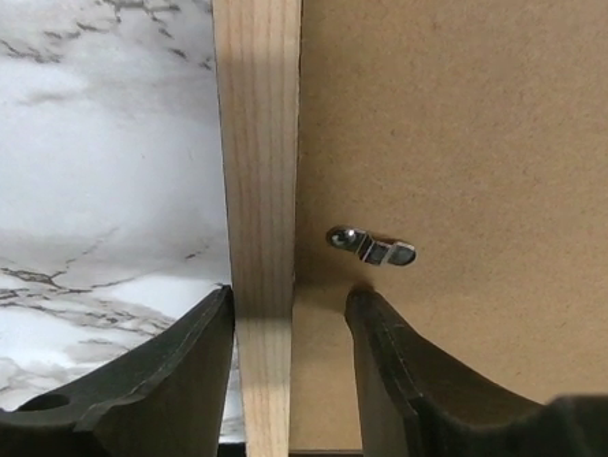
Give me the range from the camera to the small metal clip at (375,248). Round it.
approximately 6 inches
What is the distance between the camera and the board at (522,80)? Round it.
approximately 5 inches
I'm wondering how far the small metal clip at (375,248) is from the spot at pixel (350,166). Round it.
approximately 1 inch
